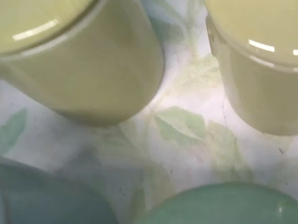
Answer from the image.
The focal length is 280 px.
Need depth of the spot at <291, 141> from the camera. Tell me briefly. -> Looks like 0.157 meters.
If I'm looking through this camera, how far away is the spot at <30, 22>? Tell me briefly. -> I'd say 0.128 meters.
what is distance of the spot at <156, 75> to the camera
Tell me briefly. -> Depth: 0.190 meters.
How far is the spot at <147, 121> from where the picture was taken? Tell me briefly. -> Looks like 0.194 meters.
What distance is there between the spot at <183, 135> and the spot at <165, 62>? Tell me briefly. -> 0.054 meters or so.
